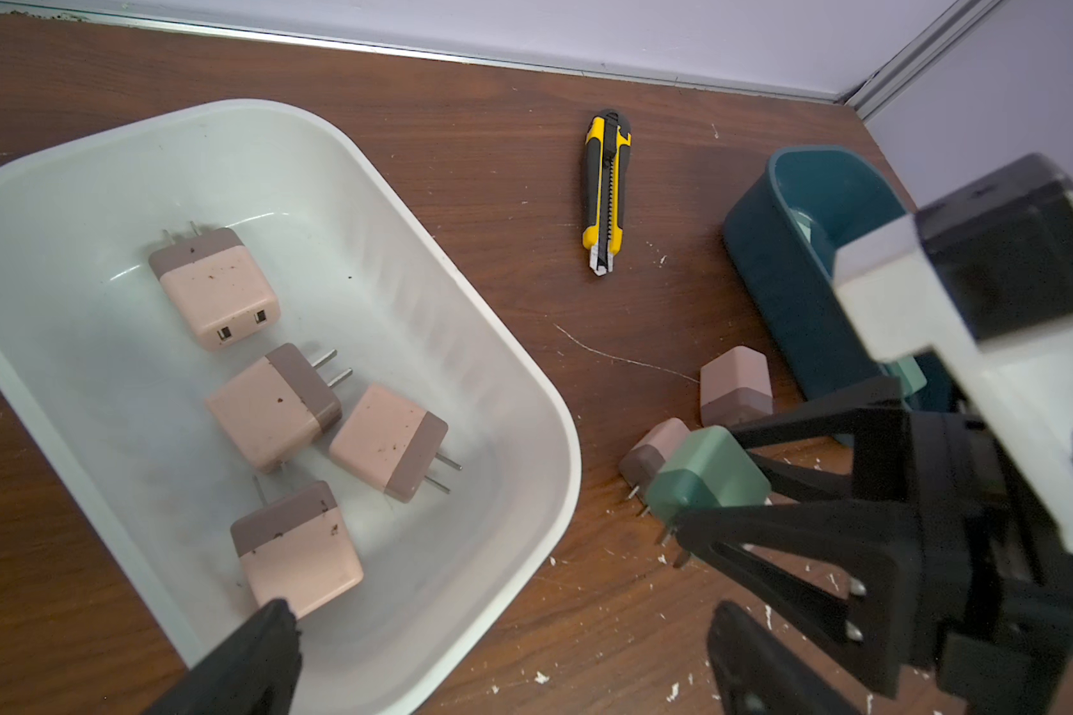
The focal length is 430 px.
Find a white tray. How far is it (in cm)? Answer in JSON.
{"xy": [239, 104], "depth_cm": 20.8}
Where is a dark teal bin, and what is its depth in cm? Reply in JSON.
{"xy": [767, 267], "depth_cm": 34.8}
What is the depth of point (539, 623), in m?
0.228
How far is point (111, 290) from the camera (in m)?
0.215
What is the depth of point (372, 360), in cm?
24.8
